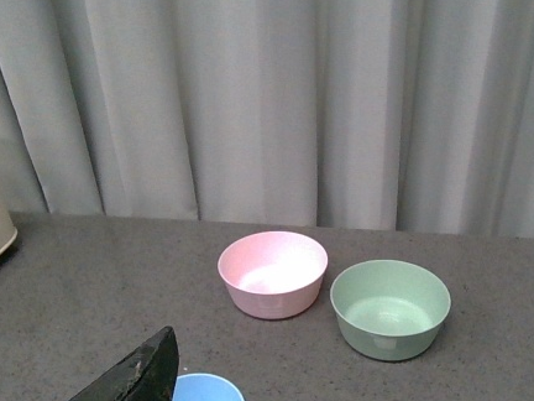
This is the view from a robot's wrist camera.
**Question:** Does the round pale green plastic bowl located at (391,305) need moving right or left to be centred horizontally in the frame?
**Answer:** left

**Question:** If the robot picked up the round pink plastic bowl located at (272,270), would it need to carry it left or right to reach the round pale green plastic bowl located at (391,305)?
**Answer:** right

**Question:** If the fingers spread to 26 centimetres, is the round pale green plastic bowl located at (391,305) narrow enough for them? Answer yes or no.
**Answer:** Yes.

